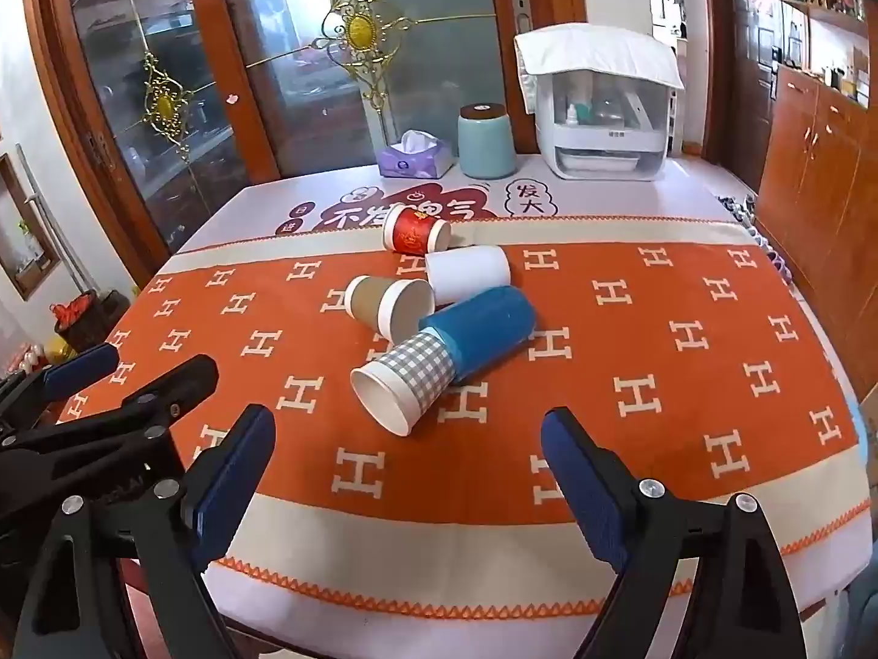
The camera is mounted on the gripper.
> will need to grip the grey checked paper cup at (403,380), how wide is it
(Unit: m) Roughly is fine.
around 0.06 metres
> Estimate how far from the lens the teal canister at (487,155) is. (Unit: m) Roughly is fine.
around 0.65 metres
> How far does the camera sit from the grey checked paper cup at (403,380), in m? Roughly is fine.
around 0.30 metres
